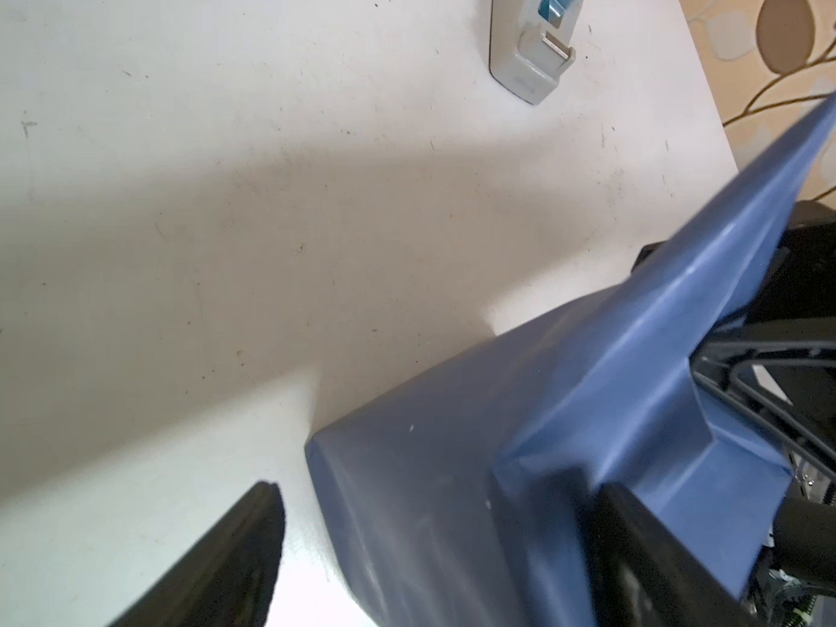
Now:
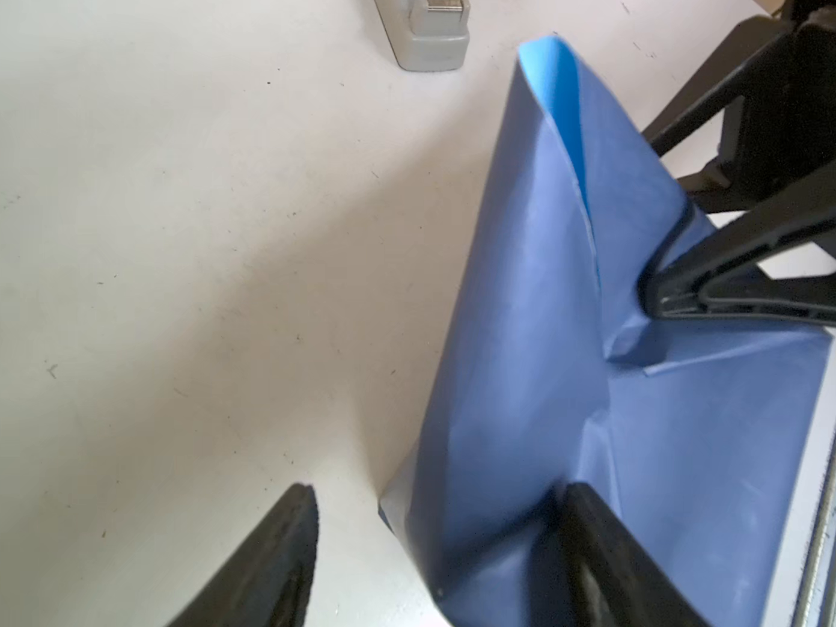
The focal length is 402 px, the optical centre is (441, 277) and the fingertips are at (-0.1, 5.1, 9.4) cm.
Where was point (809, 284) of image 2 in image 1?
[802, 415]
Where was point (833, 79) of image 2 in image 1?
out of view
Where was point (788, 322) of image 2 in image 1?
[776, 439]
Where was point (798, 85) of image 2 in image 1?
[829, 269]
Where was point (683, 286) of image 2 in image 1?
[725, 354]
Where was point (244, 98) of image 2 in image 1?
[349, 4]
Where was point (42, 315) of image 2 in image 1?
[46, 66]
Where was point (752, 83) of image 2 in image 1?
[799, 244]
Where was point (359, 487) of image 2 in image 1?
[297, 420]
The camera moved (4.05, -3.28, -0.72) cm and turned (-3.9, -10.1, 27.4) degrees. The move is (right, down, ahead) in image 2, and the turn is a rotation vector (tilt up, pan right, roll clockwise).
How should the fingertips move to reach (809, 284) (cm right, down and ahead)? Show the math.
Same point in image 1: (802, 415)
Lens distortion: small
With the camera's turn undone = (802, 415) rotated by (3.9, 10.1, -27.4) degrees = (975, 176)
Disparity in x = 975 - 809 = 166 px
Pixels from centre = 975 - 441 = 534 px
Depth = (focal length · move right - pixels from centre · move ahead) / disparity = (402 · 4.05 - 534 · (-0.72)) / 166 = (1628.1 - (-384.48)) / 166 = 2012.58 / 166 = 12.1 cm
Right of the camera = (x - centre x) · depth / focal length = (809 - 441) · 12.1 / 402 = 11.1 cm
Down from the camera = (y - centre y) · depth / focal length = (284 - 277) · 12.1 / 402 = 0.2 cm
From the fingertips = (right, down, depth) - fingertips = (11.1, 0.2, 12.1) - (-0.1, 5.1, 9.4) = (11.2, -4.9, 2.7) cm
Between the fingers? no
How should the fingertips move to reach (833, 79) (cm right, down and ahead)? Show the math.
Same point in image 1: out of view, so can't triangulate
Depth ≈ 13.2 cm
Right of the camera ≈ 12.9 cm
Down from the camera ≈ -6.1 cm
From the fingertips = (right, down, depth) - fingertips = (12.9, -6.1, 13.2) - (-0.1, 5.1, 9.4) = (13.0, -11.2, 3.8) cm
Between the fingers? no
